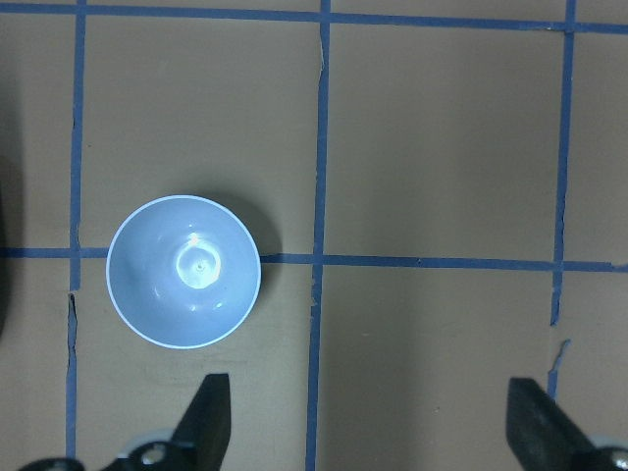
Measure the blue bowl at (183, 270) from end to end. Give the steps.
Real size ≈ 13.5 cm
Edge pixels: (106, 271), (260, 271)
Apparent size = 260 − 106 = 154 px
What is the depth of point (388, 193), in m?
0.454
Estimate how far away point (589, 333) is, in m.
0.458
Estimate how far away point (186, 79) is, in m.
0.450
